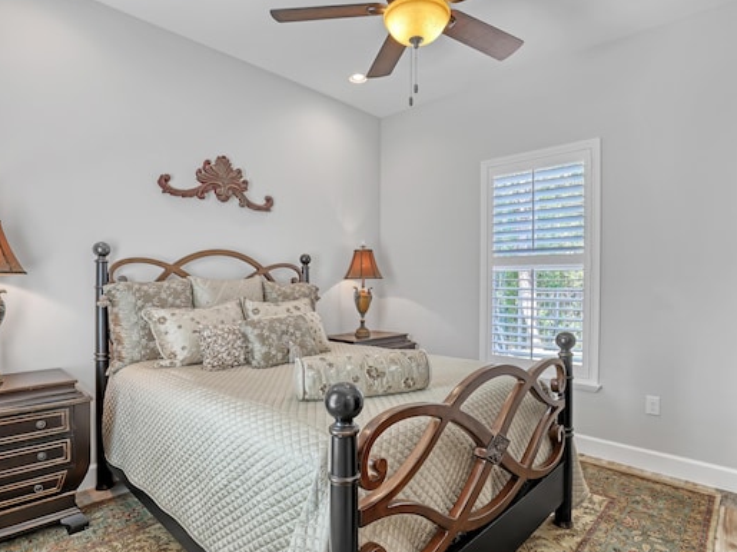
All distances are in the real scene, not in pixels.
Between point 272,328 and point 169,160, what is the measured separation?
4.63ft

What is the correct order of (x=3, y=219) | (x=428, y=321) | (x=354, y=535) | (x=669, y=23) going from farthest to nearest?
1. (x=428, y=321)
2. (x=669, y=23)
3. (x=3, y=219)
4. (x=354, y=535)

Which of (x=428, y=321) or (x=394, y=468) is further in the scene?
(x=428, y=321)

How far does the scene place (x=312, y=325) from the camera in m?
3.08

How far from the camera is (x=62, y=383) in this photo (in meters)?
2.26

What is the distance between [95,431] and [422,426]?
89.5 inches

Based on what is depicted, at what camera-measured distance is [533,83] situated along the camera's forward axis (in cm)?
366

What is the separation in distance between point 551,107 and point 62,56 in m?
3.29

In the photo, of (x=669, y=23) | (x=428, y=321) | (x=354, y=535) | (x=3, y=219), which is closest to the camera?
(x=354, y=535)

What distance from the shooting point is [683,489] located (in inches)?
111

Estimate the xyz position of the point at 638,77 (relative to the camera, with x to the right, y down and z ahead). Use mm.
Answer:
(1791, -1314, 3176)

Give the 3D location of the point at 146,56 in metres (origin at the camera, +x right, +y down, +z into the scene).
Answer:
(-1.46, -1.45, 3.05)

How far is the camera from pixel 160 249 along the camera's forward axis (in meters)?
3.11

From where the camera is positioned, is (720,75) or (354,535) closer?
(354,535)

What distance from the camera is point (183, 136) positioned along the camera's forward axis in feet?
10.6

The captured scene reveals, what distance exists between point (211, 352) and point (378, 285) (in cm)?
241

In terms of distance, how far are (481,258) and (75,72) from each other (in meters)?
3.13

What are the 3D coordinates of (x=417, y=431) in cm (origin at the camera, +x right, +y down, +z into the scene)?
(16, 50, 150)

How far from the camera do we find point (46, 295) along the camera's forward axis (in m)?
2.62

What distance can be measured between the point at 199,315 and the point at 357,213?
2.15 meters

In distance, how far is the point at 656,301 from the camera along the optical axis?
10.2 feet

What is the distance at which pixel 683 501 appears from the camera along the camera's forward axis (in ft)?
8.75

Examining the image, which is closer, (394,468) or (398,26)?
(394,468)
